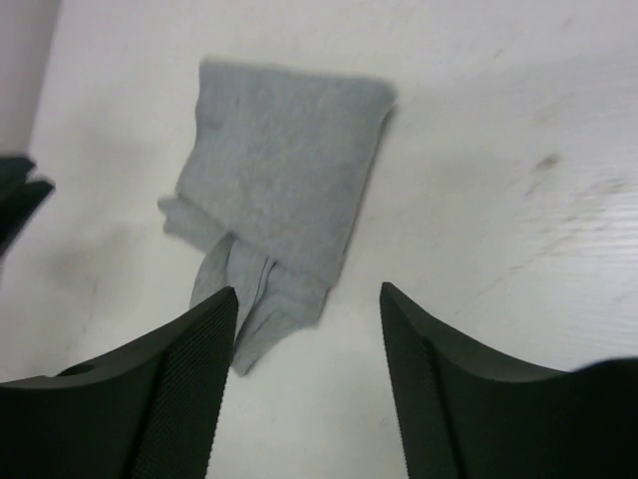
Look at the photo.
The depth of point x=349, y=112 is 277 mm.
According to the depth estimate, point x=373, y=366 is 239 mm from the camera.
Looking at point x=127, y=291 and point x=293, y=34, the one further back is point x=127, y=291.
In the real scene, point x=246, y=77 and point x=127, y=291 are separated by 240 mm, point to point.
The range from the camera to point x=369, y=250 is 253 mm.
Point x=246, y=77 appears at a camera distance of 334 mm.
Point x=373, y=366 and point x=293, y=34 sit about 266 mm from each other.
